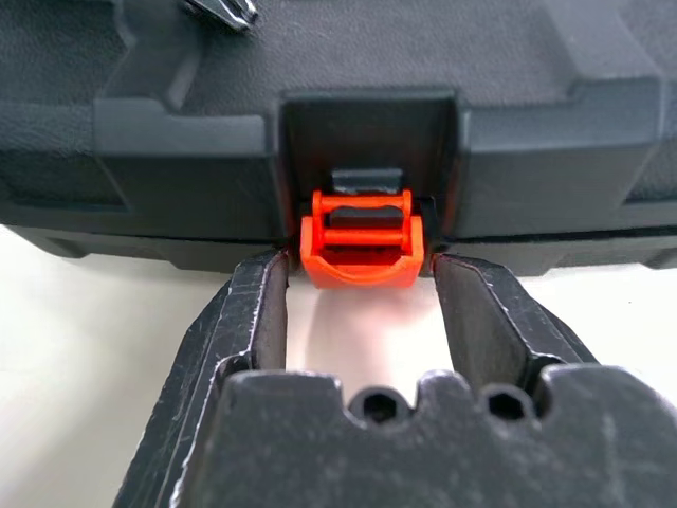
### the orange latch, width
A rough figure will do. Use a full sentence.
The real width of the orange latch is roughly 27 mm.

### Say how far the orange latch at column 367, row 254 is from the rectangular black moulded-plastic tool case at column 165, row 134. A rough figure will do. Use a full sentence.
The distance of the orange latch at column 367, row 254 from the rectangular black moulded-plastic tool case at column 165, row 134 is about 51 mm.

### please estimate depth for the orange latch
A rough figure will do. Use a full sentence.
The camera is separated from the orange latch by 101 mm.

